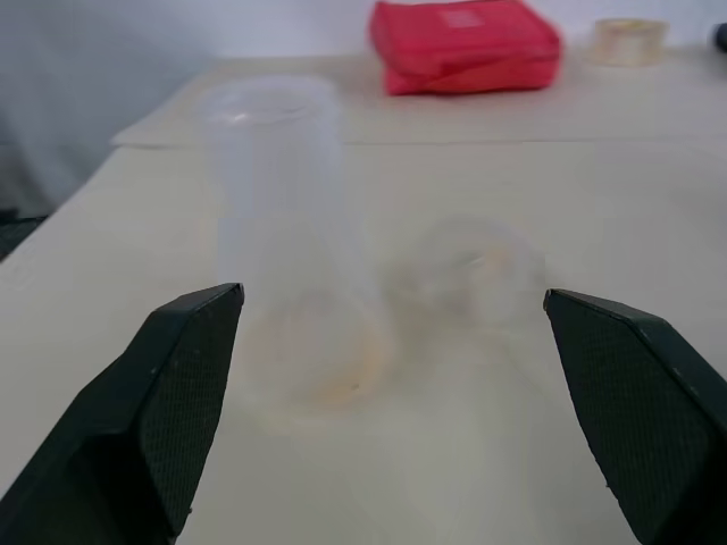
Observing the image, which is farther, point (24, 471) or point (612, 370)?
point (612, 370)

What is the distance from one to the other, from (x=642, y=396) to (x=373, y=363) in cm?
15.6

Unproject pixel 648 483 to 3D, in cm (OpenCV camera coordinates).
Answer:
(4.3, 3.1, 6.6)

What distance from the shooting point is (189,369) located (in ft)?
0.231

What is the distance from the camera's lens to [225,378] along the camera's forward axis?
0.291ft

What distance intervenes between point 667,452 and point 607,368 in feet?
0.056

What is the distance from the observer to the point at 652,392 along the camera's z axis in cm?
6.6

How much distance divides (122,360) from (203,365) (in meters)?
0.014

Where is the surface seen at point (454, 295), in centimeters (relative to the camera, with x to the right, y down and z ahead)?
(5.3, 1.2, 25.5)

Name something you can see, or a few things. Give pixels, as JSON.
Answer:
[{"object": "small clear plastic funnel", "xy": [468, 273]}]

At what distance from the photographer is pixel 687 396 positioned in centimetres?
6.0

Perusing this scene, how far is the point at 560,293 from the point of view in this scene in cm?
9.8

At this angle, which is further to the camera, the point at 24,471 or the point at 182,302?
the point at 182,302

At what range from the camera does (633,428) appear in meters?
0.070

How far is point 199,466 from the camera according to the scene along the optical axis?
0.243ft

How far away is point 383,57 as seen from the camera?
561 mm

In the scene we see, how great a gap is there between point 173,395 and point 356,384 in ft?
0.491
